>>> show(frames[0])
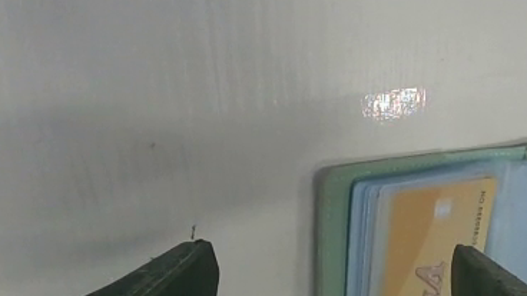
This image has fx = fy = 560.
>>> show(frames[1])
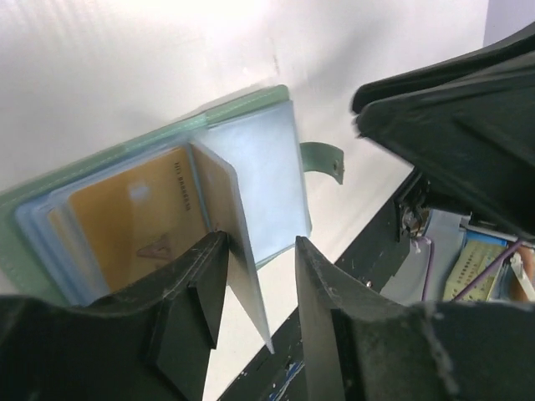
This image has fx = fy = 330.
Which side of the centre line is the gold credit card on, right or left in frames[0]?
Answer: Right
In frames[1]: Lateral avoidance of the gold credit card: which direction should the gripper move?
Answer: Right
